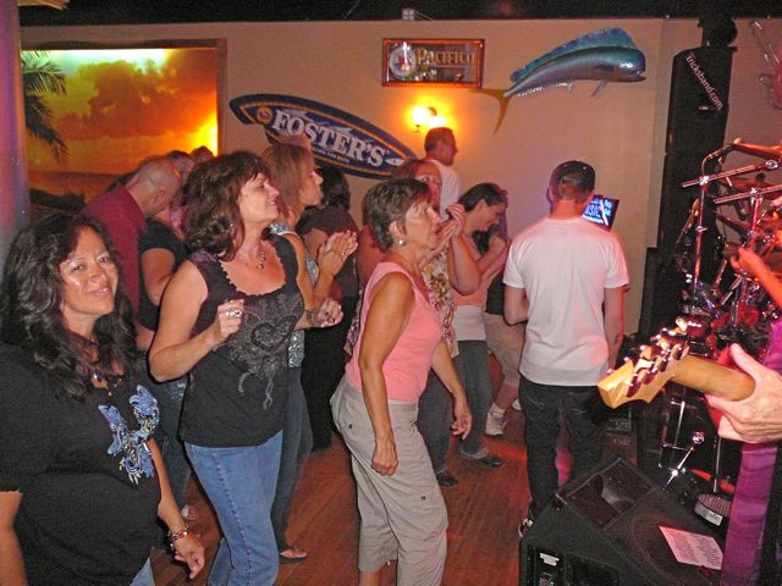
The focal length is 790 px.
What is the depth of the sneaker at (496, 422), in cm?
516.1
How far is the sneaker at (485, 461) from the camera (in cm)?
458.9
